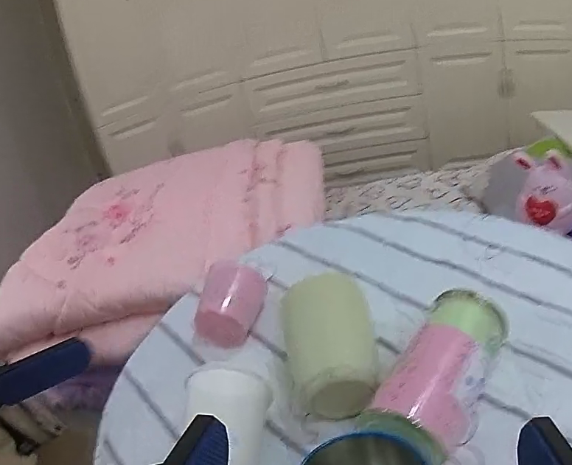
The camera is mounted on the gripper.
- Let me know the depth of the spot at x=424, y=287. Report lengths in centimetres. Digits only.
= 44.8
- Of the spot at x=377, y=242 and the spot at x=496, y=286, which one is farther from the camera?
= spot at x=377, y=242
- Depth-wise, which is further back, the spot at x=172, y=219 or the spot at x=327, y=82?
= spot at x=327, y=82
